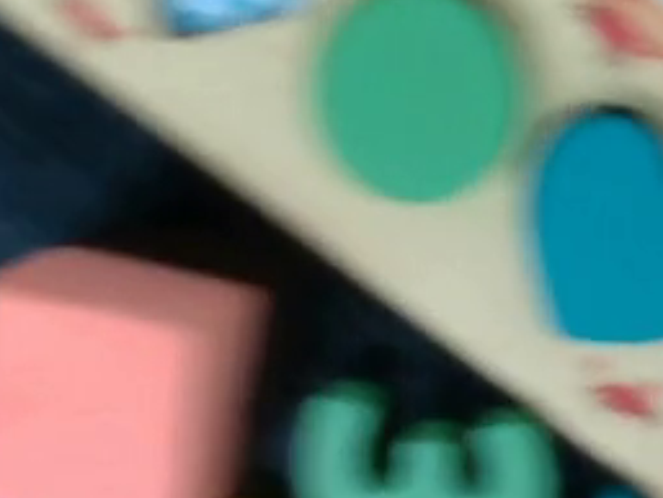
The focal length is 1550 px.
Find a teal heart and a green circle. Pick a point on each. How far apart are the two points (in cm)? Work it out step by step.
Teal heart: pixel (648, 243), depth ≈ 24.2 cm
Green circle: pixel (419, 68), depth ≈ 24.8 cm
Difference across the image ≈ 4.4 cm
Depth difference = 24.8 - 24.2 = 0.6 cm
Distance = √(difference across the image² + depth difference²) = √(4.4² + 0.6²) = 4.4 cm
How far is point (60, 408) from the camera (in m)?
0.254
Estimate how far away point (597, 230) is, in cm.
24.4
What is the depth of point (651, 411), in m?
0.249
